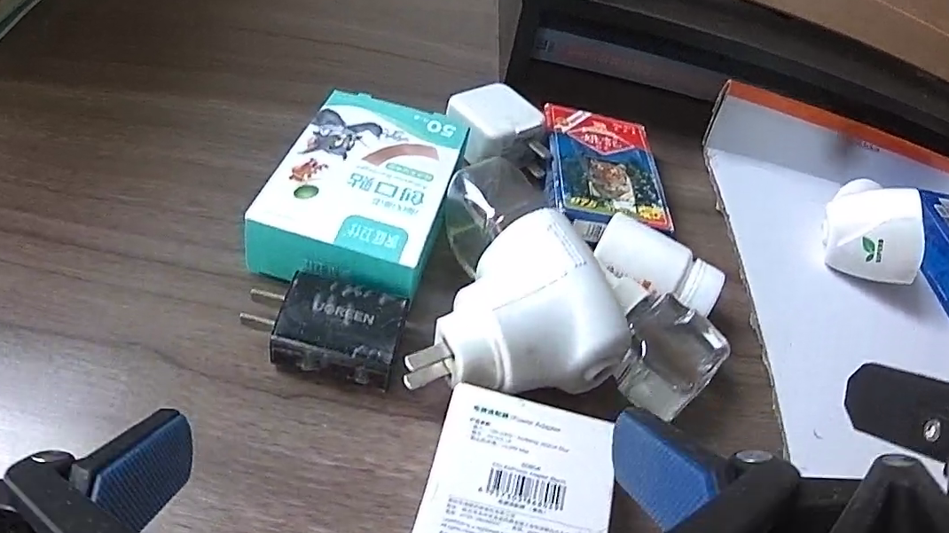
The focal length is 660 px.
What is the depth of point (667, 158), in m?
0.37
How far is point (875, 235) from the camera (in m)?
0.28
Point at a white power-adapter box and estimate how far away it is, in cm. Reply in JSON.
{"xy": [513, 517], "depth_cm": 18.6}
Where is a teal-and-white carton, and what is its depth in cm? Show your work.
Position in the image: (350, 205)
Edges: (274, 171), (438, 222)
Span in the image = √((438 − 274)² + (222 − 171)²) = 172 px
Physical span ≈ 7.2 cm
Depth = focal length × physical span / span in the image = 660 × 7.2 / 172 = 27.6 cm
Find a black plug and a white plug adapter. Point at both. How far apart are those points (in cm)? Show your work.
Black plug: pixel (341, 329), depth ≈ 23.2 cm
White plug adapter: pixel (537, 321), depth ≈ 21.7 cm
Gap across the image ≈ 6.7 cm
Depth gap = 23.2 − 21.7 = 1.5 cm
Straight-line distance = √(gap across the image² + depth gap²) = √(6.7² + 1.5²) = 6.9 cm
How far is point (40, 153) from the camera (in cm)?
30.7
